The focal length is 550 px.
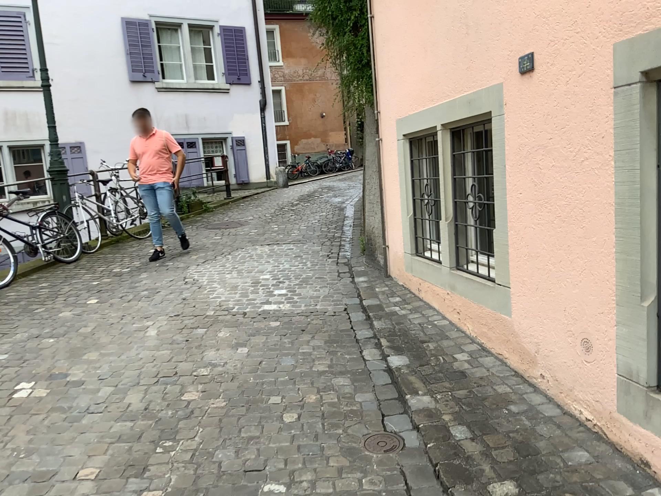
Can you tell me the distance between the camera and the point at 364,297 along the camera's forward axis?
4340 millimetres

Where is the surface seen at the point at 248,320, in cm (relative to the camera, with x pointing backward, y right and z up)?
(-403, -57, -53)

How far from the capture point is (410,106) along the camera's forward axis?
385 cm

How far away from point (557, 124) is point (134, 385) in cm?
256

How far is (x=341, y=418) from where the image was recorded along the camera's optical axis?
2668 mm

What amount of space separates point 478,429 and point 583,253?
2.89ft

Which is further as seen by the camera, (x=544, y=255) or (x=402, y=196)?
(x=402, y=196)

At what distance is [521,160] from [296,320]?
202 cm

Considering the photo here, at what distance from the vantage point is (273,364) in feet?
10.8

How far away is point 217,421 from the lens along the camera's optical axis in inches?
106

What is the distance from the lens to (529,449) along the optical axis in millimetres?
2225

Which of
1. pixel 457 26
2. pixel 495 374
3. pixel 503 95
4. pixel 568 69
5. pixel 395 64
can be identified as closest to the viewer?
pixel 568 69

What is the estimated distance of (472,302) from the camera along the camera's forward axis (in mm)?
3260

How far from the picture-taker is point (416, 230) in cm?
422

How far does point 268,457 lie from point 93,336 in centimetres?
209

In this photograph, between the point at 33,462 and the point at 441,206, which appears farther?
the point at 441,206

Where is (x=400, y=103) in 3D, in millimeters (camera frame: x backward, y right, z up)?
(-4051, 557, 1070)

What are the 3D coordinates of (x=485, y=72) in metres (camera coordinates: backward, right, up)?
(-2.81, 0.82, 0.90)

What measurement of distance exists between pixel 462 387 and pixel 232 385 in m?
1.24

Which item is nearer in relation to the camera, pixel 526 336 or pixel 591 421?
pixel 591 421

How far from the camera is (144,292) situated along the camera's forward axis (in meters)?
4.93

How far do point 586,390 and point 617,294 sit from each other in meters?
0.49

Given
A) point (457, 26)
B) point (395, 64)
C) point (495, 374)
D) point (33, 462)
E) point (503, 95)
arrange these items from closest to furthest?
1. point (33, 462)
2. point (503, 95)
3. point (495, 374)
4. point (457, 26)
5. point (395, 64)
